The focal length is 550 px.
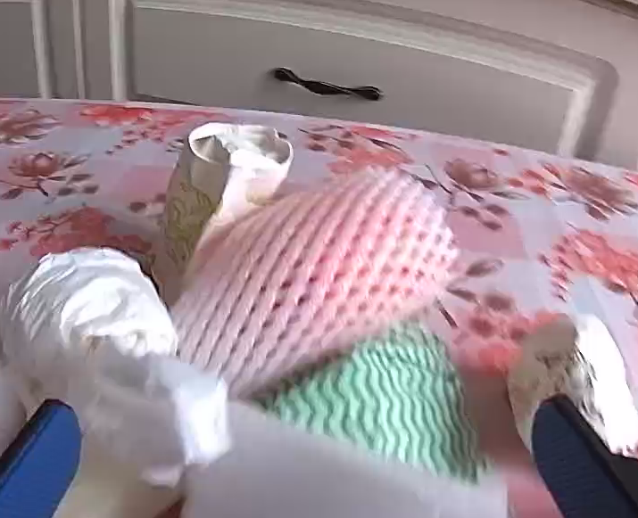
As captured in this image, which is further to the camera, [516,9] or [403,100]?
[403,100]

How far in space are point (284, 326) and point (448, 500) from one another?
0.311ft

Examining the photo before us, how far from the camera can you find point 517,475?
210mm

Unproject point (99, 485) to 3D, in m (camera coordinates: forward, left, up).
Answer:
(0.165, 0.074, -0.077)

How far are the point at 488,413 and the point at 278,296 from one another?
0.375 feet

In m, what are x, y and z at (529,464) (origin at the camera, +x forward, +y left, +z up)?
(0.215, -0.091, -0.089)

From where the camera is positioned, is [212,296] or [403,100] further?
[403,100]

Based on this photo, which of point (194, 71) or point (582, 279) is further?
point (194, 71)

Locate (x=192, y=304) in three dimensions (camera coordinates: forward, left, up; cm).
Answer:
(21.1, 4.9, -1.8)

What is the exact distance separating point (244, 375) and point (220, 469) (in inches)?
2.46

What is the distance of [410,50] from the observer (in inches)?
21.47

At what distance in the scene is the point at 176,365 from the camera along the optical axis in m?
0.13

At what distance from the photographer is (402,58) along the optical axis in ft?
1.81

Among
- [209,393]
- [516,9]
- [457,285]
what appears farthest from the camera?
[516,9]

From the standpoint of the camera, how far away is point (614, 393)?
7.27 inches

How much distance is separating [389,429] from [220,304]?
0.08 m

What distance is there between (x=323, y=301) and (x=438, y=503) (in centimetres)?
9.4

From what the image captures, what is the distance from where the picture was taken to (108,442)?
0.14 meters

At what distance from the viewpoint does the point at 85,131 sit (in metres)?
0.44

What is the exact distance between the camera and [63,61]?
2.351 ft

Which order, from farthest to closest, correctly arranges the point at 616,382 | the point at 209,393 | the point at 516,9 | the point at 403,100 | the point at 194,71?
the point at 194,71 → the point at 403,100 → the point at 516,9 → the point at 616,382 → the point at 209,393

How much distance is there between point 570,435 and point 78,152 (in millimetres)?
409

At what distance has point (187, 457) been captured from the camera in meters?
0.12
